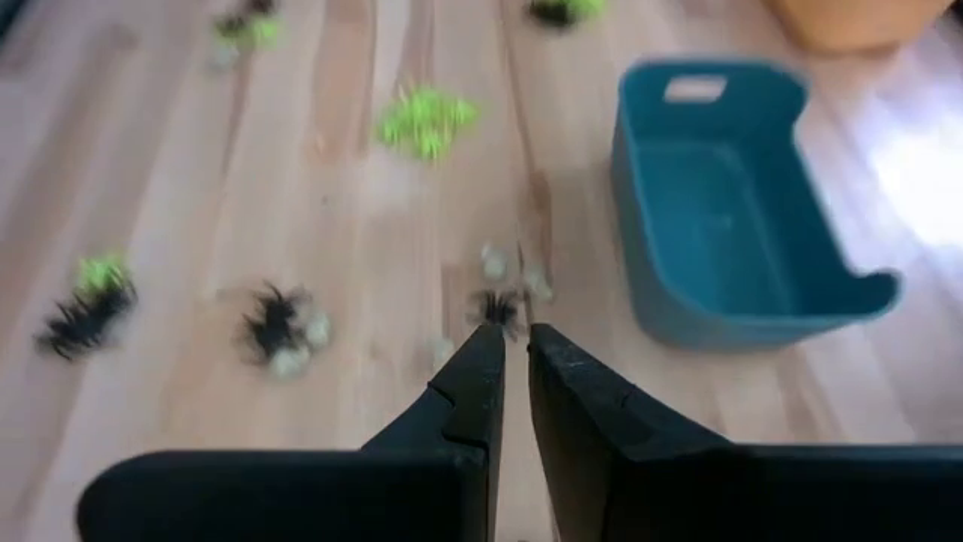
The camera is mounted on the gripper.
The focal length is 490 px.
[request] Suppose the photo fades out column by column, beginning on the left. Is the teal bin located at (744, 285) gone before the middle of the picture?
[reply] No.
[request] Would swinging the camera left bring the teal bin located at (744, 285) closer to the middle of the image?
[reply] No.
